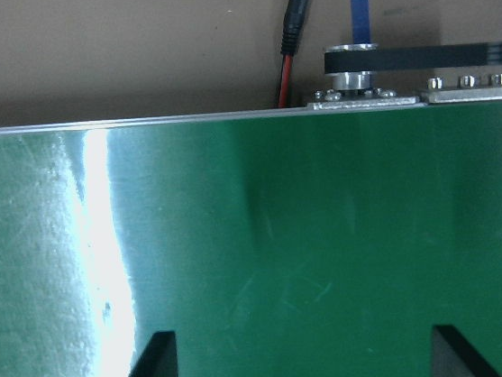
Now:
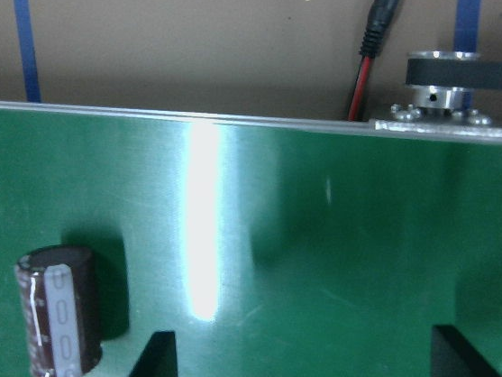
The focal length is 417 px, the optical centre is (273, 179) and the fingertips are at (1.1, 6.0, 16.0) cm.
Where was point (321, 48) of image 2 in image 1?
[246, 51]
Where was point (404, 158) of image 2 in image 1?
[337, 130]
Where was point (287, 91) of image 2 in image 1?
[223, 91]
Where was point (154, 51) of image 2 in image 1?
[89, 68]
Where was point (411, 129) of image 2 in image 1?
[340, 106]
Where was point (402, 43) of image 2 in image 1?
[313, 41]
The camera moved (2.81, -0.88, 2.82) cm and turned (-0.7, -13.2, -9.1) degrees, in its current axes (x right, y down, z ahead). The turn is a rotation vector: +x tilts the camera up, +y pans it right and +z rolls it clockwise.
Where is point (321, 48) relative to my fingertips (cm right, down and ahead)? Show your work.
Same point in image 1: (246, 51)
Lens distortion: small
Corrected for the turn = (246, 51) rotated by (0.7, 13.2, 9.1) degrees = (364, 48)
Parallax in x = 364 - 321 = 43 px
Pixels from centre = 364 - 273 = 91 px
Depth = (focal length × move right - pixels from centre × move ahead) / parallax = (417 × 2.81 - 91 × 2.82) / 43 = (1171.77 - 256.62) / 43 = 915.15 / 43 = 21.3 cm
Right of the camera = (x - centre x) × depth / focal length = (321 - 273) × 21.3 / 417 = 2.5 cm
Down from the camera = (y - centre y) × depth / focal length = (48 - 179) × 21.3 / 417 = -6.7 cm
From the fingertips = (right, down, depth) - fingertips = (2.5, -6.7, 21.3) - (1.1, 6.0, 16.0) = (1.4, -12.7, 5.3) cm
Is that point where the fingertips would close? no
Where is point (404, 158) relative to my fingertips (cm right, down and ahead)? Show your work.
Same point in image 1: (337, 130)
Lens distortion: small
Corrected for the turn = (337, 130) rotated by (0.7, 13.2, 9.1) degrees = (449, 141)
Parallax in x = 449 - 404 = 45 px
Pixels from centre = 449 - 273 = 176 px
Depth = (focal length × move right - pixels from centre × move ahead) / parallax = (417 × 2.81 - 176 × 2.82) / 45 = (1171.77 - 496.32) / 45 = 675.45 / 45 = 15.0 cm
Right of the camera = (x - centre x) × depth / focal length = (404 - 273) × 15.0 / 417 = 4.7 cm
Down from the camera = (y - centre y) × depth / focal length = (158 - 179) × 15.0 / 417 = -0.8 cm
From the fingertips = (right, down, depth) - fingertips = (4.7, -0.8, 15.0) - (1.1, 6.0, 16.0) = (3.6, -6.8, -1.0) cm
Is that point where the fingertips would close? no
